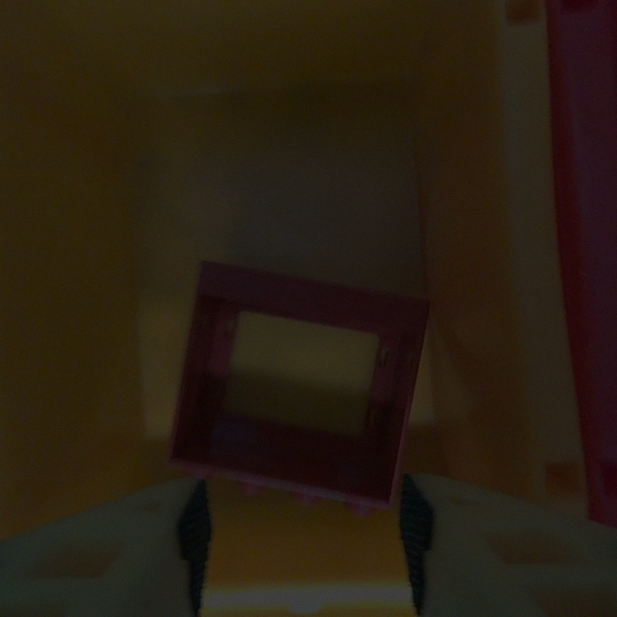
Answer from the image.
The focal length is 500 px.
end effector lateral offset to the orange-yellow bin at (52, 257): 0.061 m to the left
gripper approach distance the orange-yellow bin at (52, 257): 0.047 m
